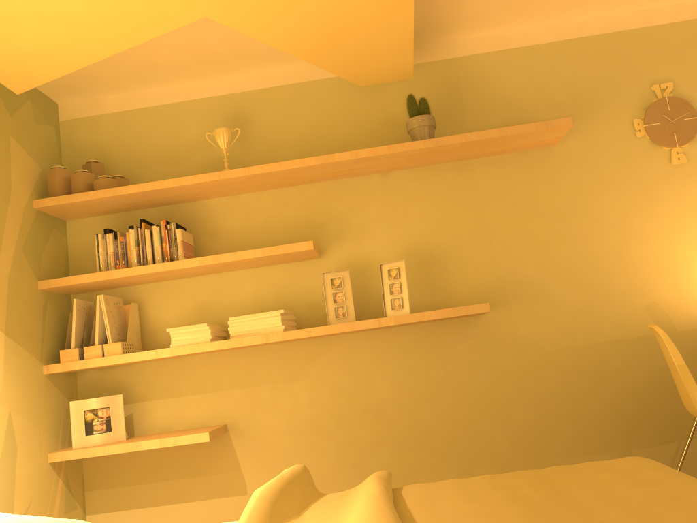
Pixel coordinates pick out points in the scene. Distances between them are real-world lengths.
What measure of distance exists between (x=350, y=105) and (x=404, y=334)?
124cm

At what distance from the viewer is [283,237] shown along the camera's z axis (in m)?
3.13

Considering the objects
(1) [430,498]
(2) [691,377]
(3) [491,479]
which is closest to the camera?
(1) [430,498]

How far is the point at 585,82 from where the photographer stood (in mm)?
3141

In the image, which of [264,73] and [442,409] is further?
[264,73]

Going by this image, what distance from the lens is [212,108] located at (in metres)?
3.26

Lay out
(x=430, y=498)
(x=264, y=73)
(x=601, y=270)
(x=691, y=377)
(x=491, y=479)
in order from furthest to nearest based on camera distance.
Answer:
(x=264, y=73), (x=601, y=270), (x=691, y=377), (x=491, y=479), (x=430, y=498)

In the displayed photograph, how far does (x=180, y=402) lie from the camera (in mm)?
3048

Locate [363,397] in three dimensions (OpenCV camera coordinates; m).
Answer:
(0.07, 0.67, 2.99)

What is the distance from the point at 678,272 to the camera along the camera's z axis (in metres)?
2.97

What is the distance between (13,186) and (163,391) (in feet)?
3.95

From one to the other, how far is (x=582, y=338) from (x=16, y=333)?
263 cm

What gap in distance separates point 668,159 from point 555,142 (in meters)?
0.58

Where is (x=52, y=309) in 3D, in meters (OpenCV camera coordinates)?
(-1.46, 0.24, 2.96)

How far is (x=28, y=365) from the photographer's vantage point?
271cm

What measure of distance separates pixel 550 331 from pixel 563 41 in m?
1.52

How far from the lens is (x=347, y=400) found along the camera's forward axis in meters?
2.99

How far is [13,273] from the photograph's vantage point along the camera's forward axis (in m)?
2.69

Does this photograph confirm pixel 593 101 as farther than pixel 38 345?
Yes

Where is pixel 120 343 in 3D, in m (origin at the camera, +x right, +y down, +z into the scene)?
(-1.07, 0.38, 2.83)

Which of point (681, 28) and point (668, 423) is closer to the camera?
point (668, 423)

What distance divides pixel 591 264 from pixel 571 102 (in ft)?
2.79

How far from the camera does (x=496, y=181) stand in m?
3.10
